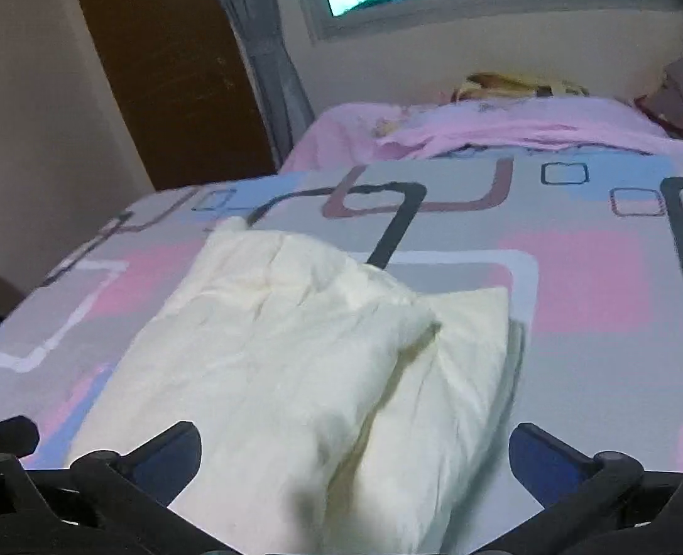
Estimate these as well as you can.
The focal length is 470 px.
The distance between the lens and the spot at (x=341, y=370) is 0.27 m.
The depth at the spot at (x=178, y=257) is 0.67 m.
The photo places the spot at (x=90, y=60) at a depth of 2.24 m.
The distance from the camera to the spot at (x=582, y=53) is 1.61 m.
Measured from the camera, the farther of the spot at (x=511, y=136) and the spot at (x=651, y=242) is the spot at (x=511, y=136).
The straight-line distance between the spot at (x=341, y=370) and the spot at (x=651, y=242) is 0.39 m.
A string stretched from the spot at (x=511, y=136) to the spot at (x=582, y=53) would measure 1.29 m.
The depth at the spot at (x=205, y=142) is 2.32 m.
